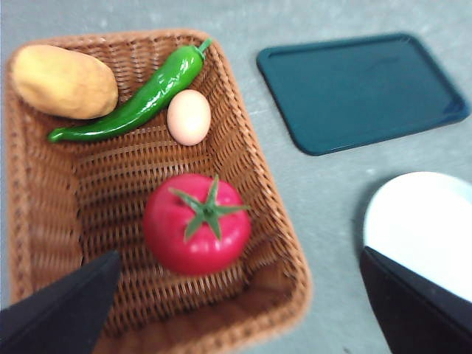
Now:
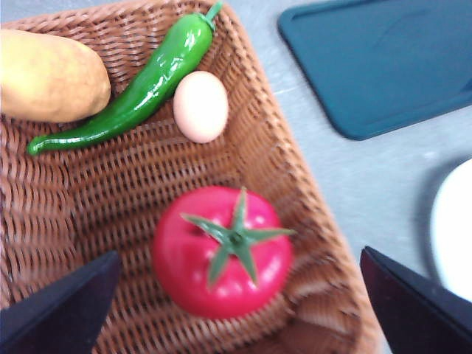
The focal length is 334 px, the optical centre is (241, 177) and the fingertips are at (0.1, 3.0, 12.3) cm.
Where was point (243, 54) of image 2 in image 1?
[225, 80]
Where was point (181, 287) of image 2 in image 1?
[164, 243]
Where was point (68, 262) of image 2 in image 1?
[71, 230]
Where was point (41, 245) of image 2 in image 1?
[52, 213]
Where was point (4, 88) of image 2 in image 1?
[40, 87]
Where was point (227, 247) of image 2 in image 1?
[201, 216]
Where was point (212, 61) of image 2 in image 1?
[201, 83]
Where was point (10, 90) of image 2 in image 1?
[45, 89]
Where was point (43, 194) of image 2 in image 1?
[56, 174]
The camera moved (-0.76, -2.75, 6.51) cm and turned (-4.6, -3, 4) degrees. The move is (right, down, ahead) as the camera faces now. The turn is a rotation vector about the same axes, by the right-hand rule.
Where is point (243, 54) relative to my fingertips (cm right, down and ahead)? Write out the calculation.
Same point in image 1: (225, 80)
Lens distortion: small
Corrected for the turn = (225, 80) rotated by (4.6, 3, -4) degrees = (234, 51)
Parallax in x = 234 - 243 = -9 px, too small to triangulate
Depth ≈ 25.7 cm
Right of the camera = (x - centre x) · depth / focal length = (243 - 241) · 25.7 / 334 = 0.2 cm
Down from the camera = (y - centre y) · depth / focal length = (54 - 177) · 25.7 / 334 = -9.5 cm
From the fingertips = (right, down, depth) - fingertips = (0.2, -9.5, 25.7) - (0.1, 3.0, 12.3) = (0.1, -12.5, 13.4) cm
Is that point where the fingertips would close? no
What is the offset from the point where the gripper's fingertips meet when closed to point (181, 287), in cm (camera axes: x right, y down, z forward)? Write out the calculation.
Same point in image 1: (164, 243)
Lens distortion: small
Corrected for the turn = (164, 243) rotated by (4.6, 3, -4) degrees = (187, 219)
Parallax in y = 219 - 287 = -68 px
Pixels from centre = 219 - 177 = 42 px
Depth = (focal length · move down - pixels from centre · move ahead) / parallax = (334 · (-2.75) - 42 · 6.51) / (-68) = (-918.5 - 273.42) / (-68) = -1191.92 / (-68) = 17.5 cm
Right of the camera = (x - centre x) · depth / focal length = (181 - 241) · 17.5 / 334 = -3.1 cm
Down from the camera = (y - centre y) · depth / focal length = (287 - 177) · 17.5 / 334 = 5.8 cm
From the fingertips = (right, down, depth) - fingertips = (-3.1, 5.8, 17.5) - (0.1, 3.0, 12.3) = (-3.2, 2.8, 5.2) cm
Is that point where the fingertips would close? no
